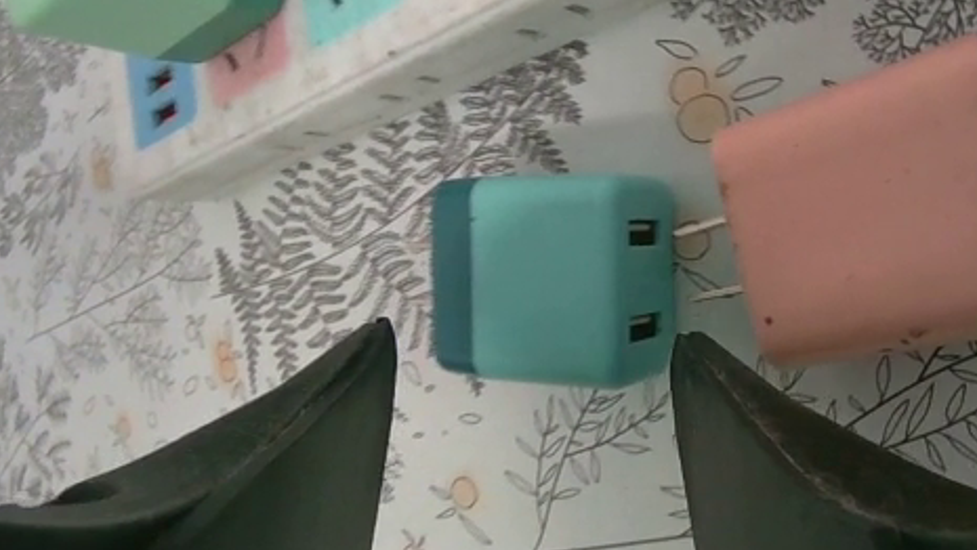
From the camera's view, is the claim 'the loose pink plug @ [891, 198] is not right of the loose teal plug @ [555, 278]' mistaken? yes
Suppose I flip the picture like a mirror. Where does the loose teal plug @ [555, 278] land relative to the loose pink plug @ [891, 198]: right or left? right
